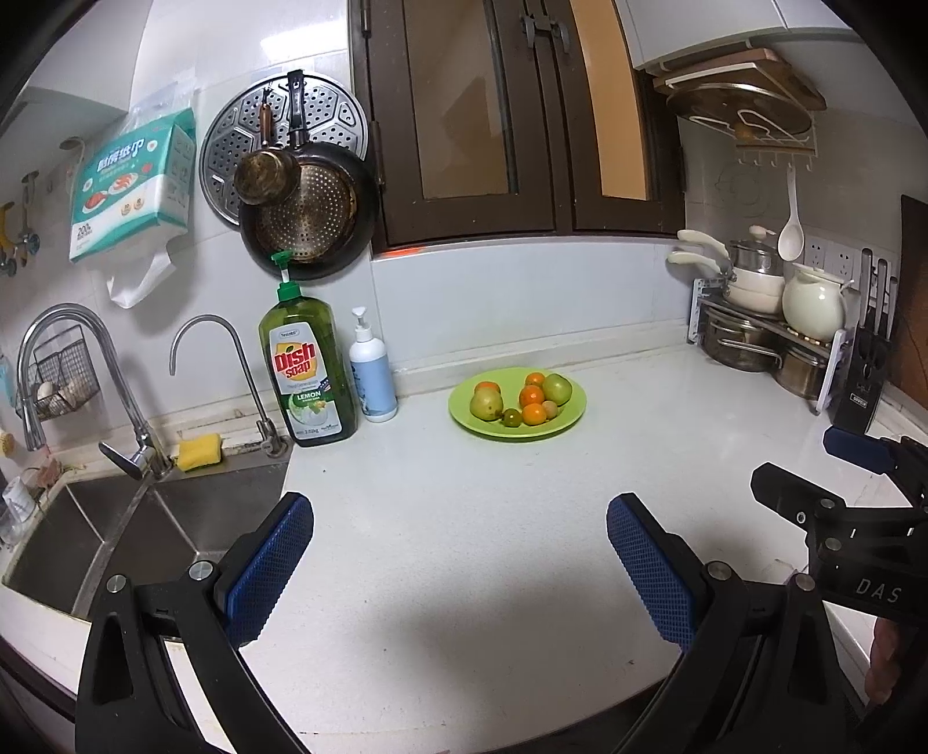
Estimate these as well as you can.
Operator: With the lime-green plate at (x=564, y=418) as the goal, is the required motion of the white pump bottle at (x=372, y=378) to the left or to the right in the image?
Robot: right
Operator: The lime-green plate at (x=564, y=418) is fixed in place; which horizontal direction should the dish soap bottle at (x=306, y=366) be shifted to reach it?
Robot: right
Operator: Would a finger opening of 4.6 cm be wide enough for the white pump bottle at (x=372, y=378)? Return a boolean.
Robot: false
